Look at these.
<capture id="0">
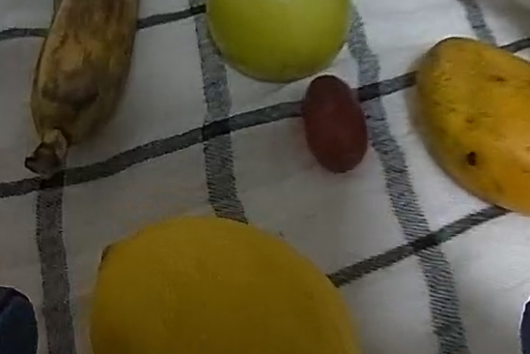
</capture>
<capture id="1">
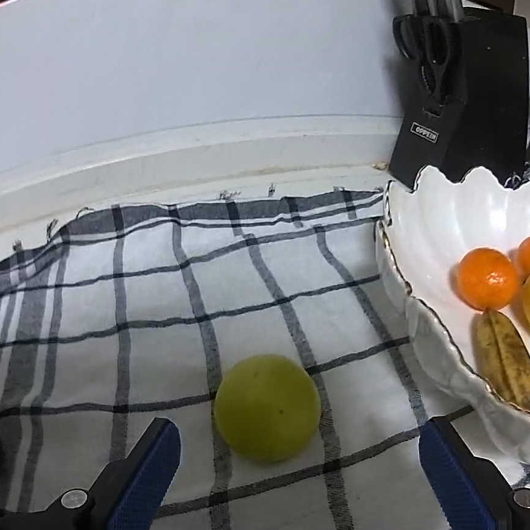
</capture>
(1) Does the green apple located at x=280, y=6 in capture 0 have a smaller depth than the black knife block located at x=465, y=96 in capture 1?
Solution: Yes.
